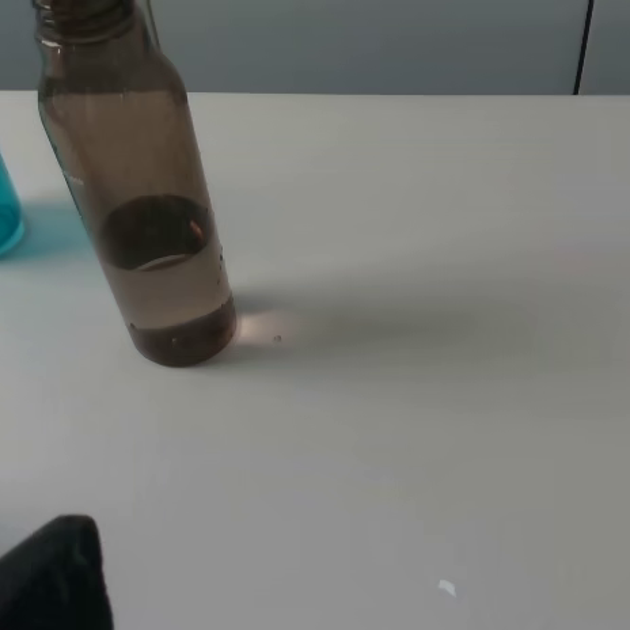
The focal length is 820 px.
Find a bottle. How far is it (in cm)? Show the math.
Location: (113, 95)
Edges: (70, 192), (200, 162)
Size in pixels = √((200 − 70)² + (192 − 162)²) = 133 px
Physical size ≈ 5.8 cm
Depth = focal length × physical size / size in pixels = 820 × 5.8 / 133 = 35.8 cm
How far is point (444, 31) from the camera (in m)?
0.748
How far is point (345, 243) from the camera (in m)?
0.533
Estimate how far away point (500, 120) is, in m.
0.622
